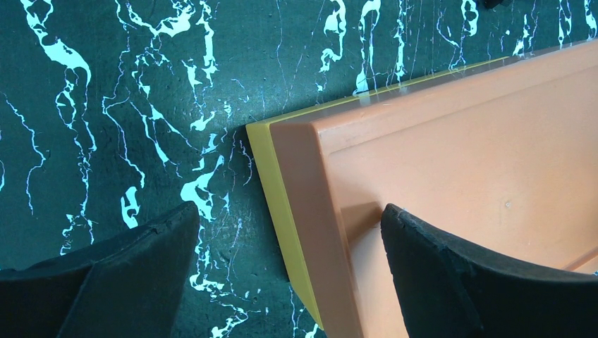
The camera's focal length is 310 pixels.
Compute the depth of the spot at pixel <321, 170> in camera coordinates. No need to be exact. 13 cm
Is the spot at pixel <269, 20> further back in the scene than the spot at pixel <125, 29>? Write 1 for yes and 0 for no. 1
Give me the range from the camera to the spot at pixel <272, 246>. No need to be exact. 29 cm
